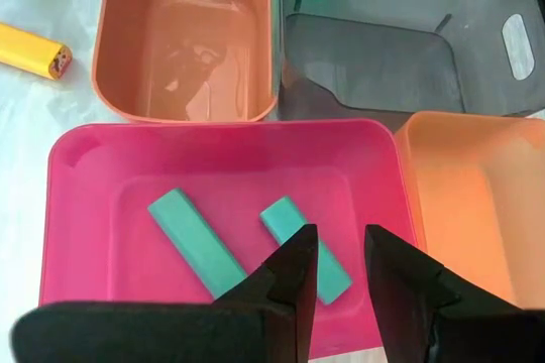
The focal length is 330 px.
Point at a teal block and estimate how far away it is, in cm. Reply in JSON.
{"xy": [201, 247], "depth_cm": 20.4}
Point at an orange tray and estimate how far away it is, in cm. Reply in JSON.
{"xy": [502, 225], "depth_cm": 28.0}
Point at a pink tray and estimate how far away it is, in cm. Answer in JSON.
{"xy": [320, 161], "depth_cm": 24.6}
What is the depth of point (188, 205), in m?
0.211
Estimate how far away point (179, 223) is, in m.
0.206
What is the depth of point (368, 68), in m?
0.295
